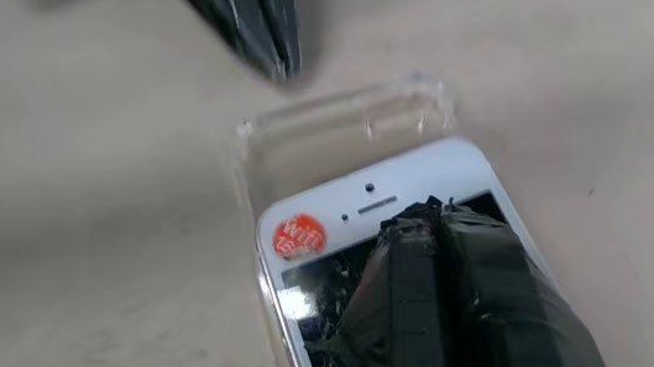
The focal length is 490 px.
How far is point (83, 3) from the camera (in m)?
0.144
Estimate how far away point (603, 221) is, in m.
0.122
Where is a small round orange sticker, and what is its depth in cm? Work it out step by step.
Pixel: (298, 235)
Endpoints: (273, 241), (325, 229)
Span in the image = sqrt((325 - 273)^2 + (241 - 229)^2) = 53 px
Real span: about 1.2 cm
Distance from the camera = focal length * real span / span in the image = 490 * 1.2 / 53 = 11.1 cm
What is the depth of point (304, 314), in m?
0.107
